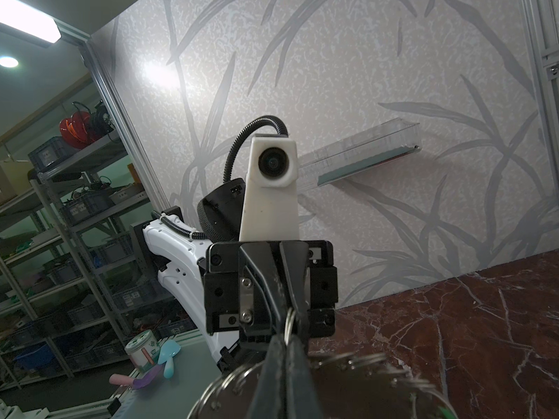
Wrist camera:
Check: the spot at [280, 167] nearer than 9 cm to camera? No
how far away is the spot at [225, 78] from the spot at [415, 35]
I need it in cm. 48.6
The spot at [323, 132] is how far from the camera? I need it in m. 0.643
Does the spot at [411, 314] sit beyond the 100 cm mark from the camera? No
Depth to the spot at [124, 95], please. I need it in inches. 28.4
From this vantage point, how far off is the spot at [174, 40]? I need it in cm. 66.2
